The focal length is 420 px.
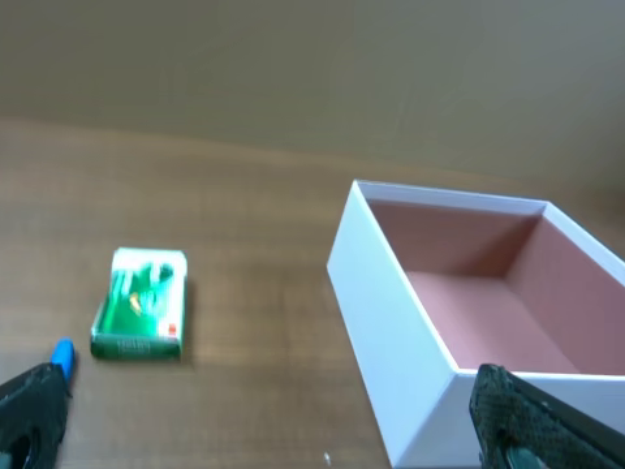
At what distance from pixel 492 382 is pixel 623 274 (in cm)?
30.8

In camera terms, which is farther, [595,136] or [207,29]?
[595,136]

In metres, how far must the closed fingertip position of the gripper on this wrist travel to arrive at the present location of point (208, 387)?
0.195

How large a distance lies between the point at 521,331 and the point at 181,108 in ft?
1.539

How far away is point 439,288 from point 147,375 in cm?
27.4

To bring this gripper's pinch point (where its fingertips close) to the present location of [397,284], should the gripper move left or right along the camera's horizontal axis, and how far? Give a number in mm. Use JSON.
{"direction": "right", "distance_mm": 62}

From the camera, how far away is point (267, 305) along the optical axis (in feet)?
1.130

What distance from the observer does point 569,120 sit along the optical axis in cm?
67.0

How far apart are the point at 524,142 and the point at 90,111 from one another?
634mm

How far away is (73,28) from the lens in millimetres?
473

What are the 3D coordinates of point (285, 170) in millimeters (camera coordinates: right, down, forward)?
(-37, -86, 562)

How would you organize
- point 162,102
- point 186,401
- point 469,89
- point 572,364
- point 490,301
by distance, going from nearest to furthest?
point 186,401 < point 572,364 < point 490,301 < point 162,102 < point 469,89

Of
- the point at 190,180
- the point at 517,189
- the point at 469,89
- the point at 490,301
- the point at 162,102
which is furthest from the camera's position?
the point at 517,189

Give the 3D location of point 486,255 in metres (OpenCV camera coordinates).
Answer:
(0.168, 0.021, 0.429)

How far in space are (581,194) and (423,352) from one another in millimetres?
615

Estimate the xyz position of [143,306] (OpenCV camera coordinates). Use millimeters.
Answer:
(-115, 49, 277)

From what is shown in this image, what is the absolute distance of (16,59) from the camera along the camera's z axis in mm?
480

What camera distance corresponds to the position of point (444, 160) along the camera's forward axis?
67.3 centimetres

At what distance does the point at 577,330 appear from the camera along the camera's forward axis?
1.197ft

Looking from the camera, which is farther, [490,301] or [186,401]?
[490,301]

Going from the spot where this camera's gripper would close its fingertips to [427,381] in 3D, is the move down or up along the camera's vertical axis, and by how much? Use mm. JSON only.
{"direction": "down", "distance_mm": 43}

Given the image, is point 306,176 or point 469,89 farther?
point 469,89

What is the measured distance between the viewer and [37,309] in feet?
0.938

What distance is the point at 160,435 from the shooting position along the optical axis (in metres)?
0.236

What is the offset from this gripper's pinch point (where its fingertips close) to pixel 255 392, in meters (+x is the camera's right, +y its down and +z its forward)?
(-0.027, 0.070, 0.180)

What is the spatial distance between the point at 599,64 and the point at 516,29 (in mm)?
146

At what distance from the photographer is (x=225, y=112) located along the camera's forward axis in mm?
566
